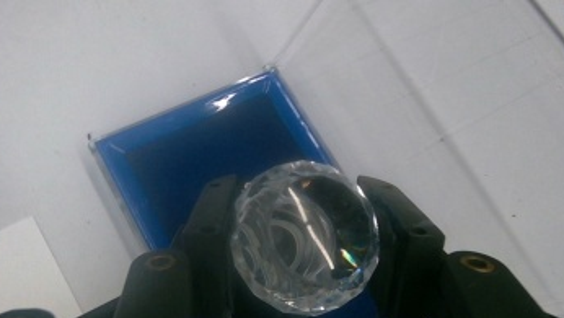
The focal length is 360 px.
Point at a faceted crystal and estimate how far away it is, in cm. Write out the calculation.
Location: (304, 237)
Edges: (304, 162), (304, 313)
Size in the image = 313 - 162 = 151 px
Actual size ~ 3.7 cm
Depth = focal length * actual size / size in the image = 360 * 3.7 / 151 = 8.8 cm
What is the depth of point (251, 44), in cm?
18.1
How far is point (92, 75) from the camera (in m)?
0.16
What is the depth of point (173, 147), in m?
0.14
